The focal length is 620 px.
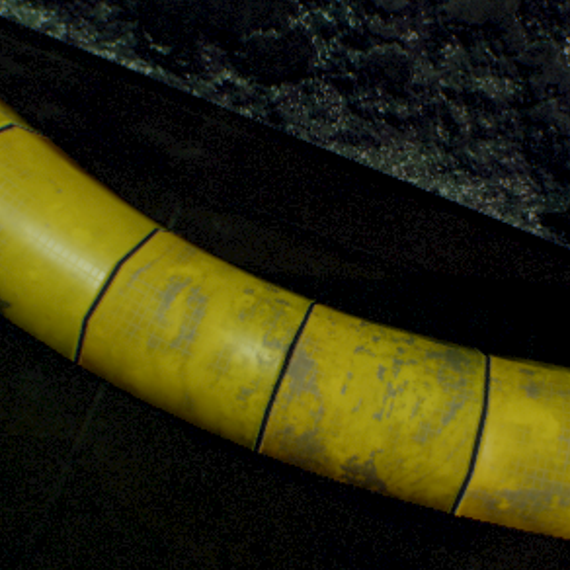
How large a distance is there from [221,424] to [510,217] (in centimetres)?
126

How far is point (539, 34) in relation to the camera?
179cm

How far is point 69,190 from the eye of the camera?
1536 mm

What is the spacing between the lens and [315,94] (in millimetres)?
1979

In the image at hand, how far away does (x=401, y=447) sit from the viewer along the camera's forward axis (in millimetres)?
1331

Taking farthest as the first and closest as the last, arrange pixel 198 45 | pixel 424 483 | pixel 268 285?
1. pixel 198 45
2. pixel 268 285
3. pixel 424 483

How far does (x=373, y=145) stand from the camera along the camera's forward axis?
6.70 feet

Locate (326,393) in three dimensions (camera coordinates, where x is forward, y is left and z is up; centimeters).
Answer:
(136, -10, -25)

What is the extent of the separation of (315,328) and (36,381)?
0.76 metres

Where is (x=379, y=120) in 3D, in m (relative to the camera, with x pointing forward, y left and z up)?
(1.99, -0.30, 0.50)

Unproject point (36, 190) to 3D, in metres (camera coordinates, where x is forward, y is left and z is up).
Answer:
(1.50, 0.56, 0.20)

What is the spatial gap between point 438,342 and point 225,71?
1069mm

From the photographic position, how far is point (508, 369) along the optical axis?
140 cm

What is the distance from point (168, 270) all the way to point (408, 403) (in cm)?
63

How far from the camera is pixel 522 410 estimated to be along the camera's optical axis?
51.9 inches

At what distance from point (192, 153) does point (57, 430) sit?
936mm

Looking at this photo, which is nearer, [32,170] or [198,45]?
[32,170]

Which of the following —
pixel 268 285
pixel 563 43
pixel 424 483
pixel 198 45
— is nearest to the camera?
pixel 424 483

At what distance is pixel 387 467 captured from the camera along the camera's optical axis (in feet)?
4.47

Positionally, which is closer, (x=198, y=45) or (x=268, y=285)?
(x=268, y=285)

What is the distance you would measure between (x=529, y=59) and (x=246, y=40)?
821mm

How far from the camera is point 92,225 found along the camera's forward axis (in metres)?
1.49

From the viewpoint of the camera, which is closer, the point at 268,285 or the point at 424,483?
the point at 424,483
